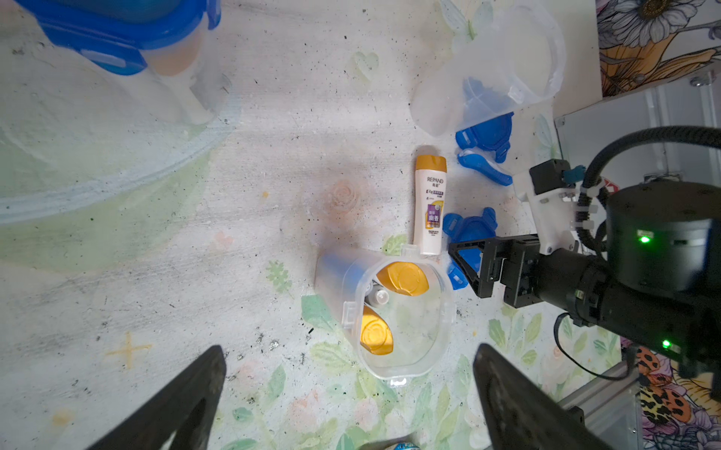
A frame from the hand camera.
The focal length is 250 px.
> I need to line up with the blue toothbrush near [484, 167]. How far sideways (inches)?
7.5 in right
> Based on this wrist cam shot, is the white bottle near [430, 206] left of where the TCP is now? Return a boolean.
False
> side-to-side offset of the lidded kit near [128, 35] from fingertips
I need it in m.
0.099 m left
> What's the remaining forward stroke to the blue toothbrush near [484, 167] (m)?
0.296 m
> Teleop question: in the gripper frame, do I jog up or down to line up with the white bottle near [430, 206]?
Down
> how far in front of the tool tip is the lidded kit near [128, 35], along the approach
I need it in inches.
2.8 in
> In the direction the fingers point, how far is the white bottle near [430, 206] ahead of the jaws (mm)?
226 mm
